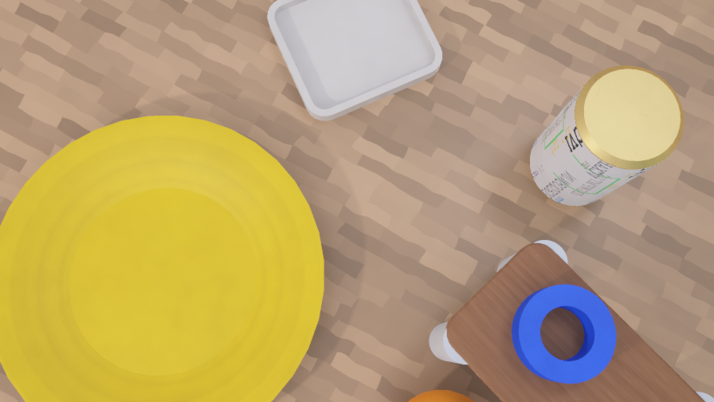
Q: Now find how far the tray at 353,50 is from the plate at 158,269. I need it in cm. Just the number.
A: 22.6
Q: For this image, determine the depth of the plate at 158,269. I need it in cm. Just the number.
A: 51.9
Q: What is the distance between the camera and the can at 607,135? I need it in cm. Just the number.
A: 41.7
